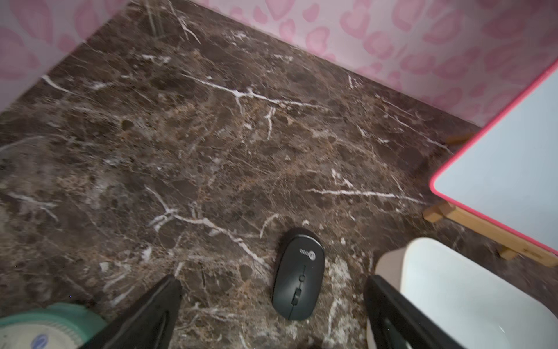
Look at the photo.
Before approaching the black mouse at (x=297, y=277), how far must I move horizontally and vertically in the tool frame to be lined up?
1 inch right, then 4 inches down
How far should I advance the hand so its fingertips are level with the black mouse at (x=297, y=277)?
3 inches
